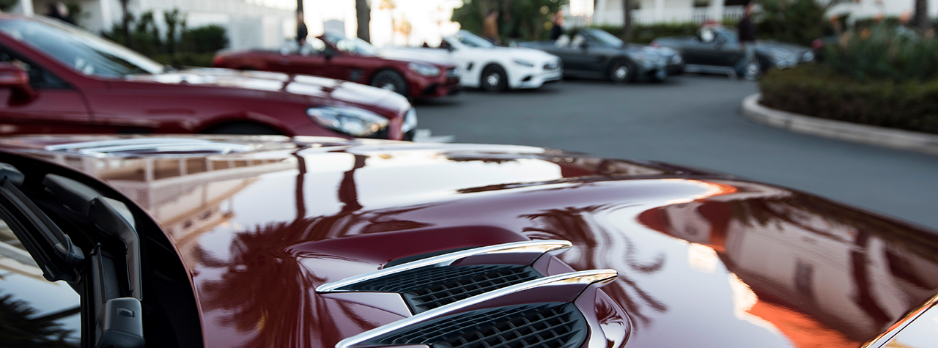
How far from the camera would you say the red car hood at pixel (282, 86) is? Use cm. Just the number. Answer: 279.4
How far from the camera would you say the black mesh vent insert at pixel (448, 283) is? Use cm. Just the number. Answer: 96.5
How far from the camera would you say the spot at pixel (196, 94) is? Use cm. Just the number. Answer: 249.9
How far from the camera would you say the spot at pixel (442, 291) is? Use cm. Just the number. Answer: 95.5
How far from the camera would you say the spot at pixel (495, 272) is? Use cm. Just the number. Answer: 99.1
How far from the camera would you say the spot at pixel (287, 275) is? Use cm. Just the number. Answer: 94.4
